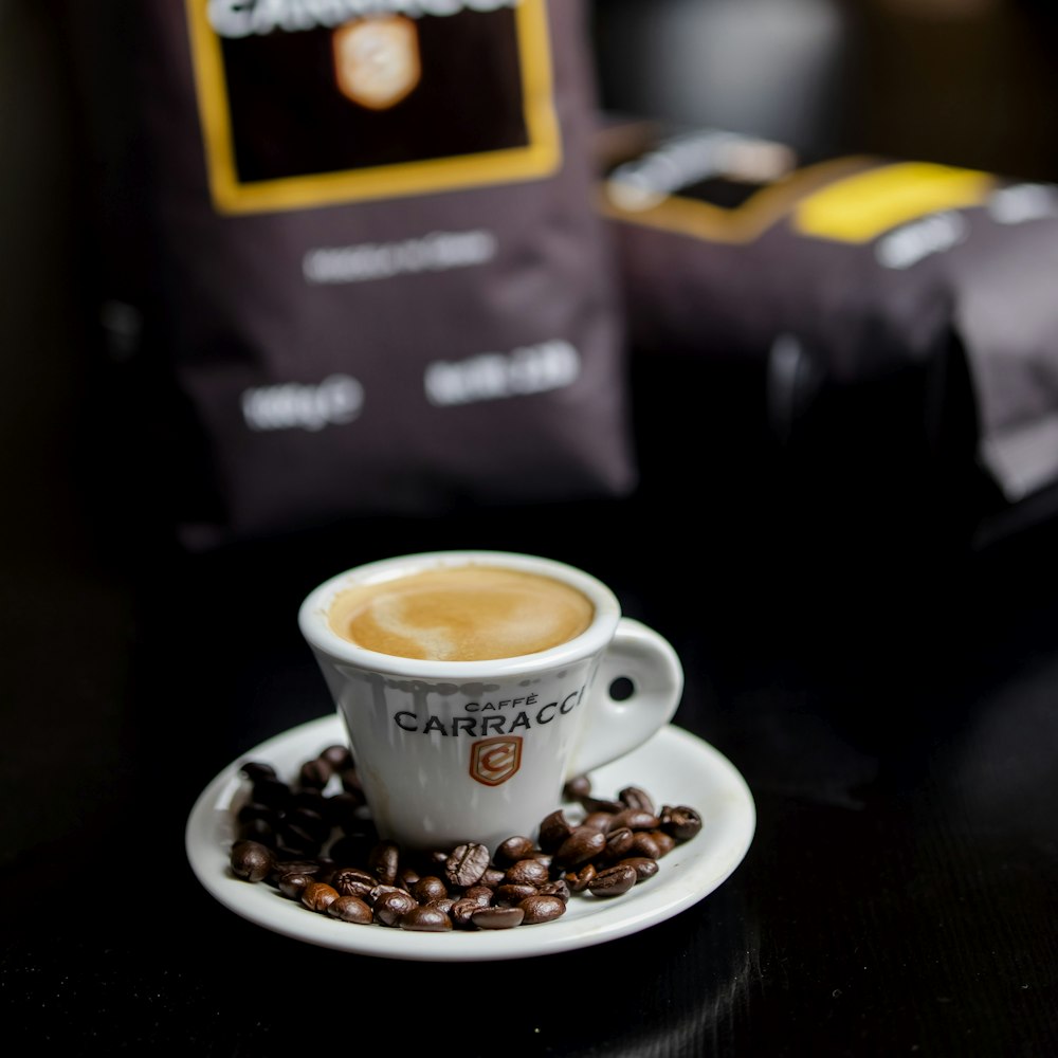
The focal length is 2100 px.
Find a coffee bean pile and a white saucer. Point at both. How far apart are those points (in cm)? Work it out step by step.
Coffee bean pile: at (442, 882), depth ≈ 44.2 cm
White saucer: at (583, 918), depth ≈ 41.6 cm
Difference in the image plane ≈ 2.9 cm
Depth difference = 44.2 − 41.6 = 2.6 cm
Distance = √(difference in the image plane² + depth difference²) = √(2.9² + 2.6²) = 3.9 cm
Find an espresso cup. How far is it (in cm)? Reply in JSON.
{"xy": [482, 688], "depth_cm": 43.0}
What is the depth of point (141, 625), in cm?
60.2
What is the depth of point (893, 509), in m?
0.646
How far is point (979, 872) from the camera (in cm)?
46.5
